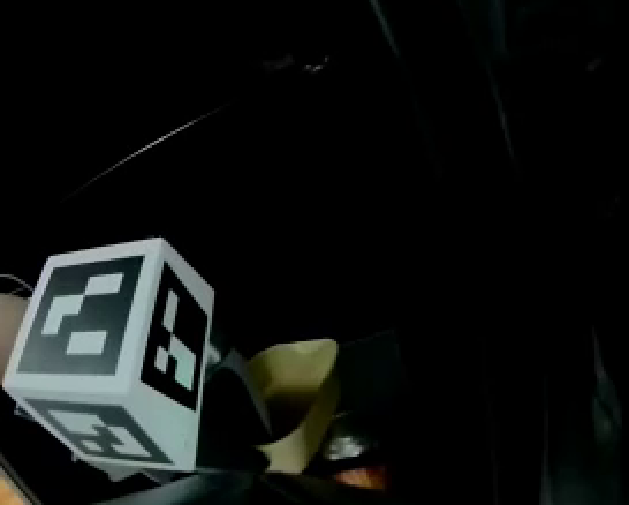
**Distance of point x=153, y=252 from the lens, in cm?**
Around 12.1cm.

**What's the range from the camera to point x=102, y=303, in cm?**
That's 10.8cm.

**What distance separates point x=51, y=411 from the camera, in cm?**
9.5cm, roughly.

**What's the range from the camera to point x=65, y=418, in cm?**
I'd estimate 9.7cm.

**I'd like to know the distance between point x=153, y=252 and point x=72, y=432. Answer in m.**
That's roughly 0.079m.

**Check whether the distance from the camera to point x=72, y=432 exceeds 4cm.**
Yes.

